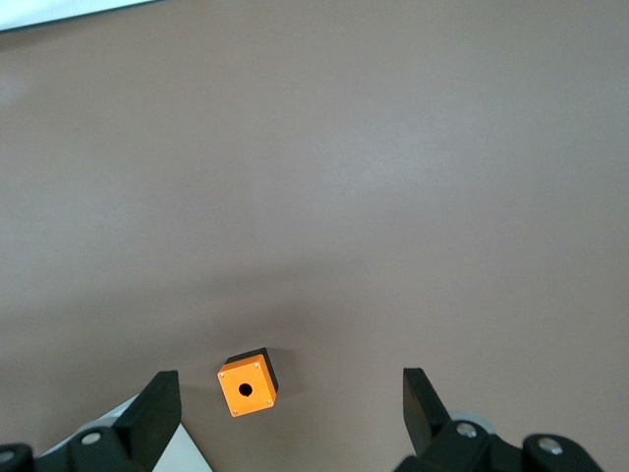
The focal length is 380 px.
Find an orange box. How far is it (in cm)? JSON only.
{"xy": [248, 379], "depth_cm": 61.1}
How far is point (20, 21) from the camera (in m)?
0.602
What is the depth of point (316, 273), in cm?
64.8
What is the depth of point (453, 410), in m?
0.659
